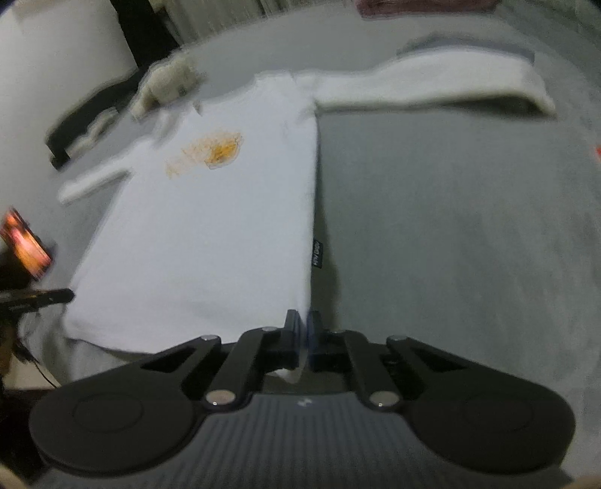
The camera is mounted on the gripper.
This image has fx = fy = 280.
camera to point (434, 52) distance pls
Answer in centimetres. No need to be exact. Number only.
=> 28
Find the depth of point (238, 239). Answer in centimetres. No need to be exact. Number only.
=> 24
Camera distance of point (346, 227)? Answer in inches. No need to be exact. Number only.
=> 9
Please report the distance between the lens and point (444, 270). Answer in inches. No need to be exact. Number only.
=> 7
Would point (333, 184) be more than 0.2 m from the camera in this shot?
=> yes
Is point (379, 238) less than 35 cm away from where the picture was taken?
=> yes
